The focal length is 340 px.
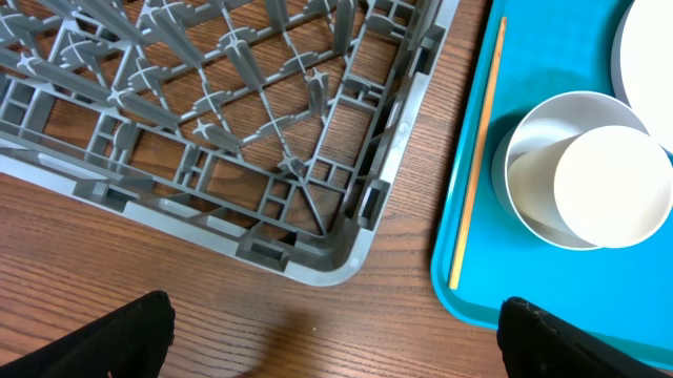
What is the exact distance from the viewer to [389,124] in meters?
0.221

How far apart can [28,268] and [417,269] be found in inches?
12.87

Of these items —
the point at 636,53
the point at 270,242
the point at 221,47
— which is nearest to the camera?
the point at 270,242

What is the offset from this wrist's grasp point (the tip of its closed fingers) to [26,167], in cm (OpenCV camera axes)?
(-16.0, -4.5, 8.0)

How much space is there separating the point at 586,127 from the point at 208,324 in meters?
0.361

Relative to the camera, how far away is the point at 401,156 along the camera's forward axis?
194 millimetres

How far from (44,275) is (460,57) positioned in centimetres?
39.9

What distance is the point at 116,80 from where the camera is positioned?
267 mm

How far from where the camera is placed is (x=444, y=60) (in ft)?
0.980

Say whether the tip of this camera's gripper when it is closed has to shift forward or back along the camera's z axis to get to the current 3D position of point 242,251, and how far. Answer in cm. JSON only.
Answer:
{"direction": "forward", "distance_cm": 9.8}

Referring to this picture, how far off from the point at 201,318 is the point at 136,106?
17.9cm

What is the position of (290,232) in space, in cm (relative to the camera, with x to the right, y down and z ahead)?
(-4.0, 3.6, 28.9)

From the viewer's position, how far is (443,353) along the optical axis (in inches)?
11.89

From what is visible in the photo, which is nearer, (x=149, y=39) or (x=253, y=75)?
(x=253, y=75)

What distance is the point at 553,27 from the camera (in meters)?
0.302

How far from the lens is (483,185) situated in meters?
0.299

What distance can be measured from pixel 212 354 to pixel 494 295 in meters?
0.251

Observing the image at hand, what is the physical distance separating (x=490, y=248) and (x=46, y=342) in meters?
0.386

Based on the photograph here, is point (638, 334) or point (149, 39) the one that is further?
point (638, 334)

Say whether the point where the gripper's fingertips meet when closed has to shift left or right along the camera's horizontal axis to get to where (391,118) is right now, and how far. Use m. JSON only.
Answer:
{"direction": "right", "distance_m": 0.035}

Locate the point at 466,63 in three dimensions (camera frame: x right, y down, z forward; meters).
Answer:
(0.113, -0.112, 0.300)

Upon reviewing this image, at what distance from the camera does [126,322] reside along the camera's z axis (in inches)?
2.95

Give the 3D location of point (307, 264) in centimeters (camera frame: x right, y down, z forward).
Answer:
(-1.7, 4.3, 19.9)

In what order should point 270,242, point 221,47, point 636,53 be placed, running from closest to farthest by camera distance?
point 270,242, point 221,47, point 636,53

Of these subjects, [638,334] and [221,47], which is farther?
[638,334]

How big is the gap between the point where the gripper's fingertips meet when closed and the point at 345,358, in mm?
232

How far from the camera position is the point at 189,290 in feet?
0.948
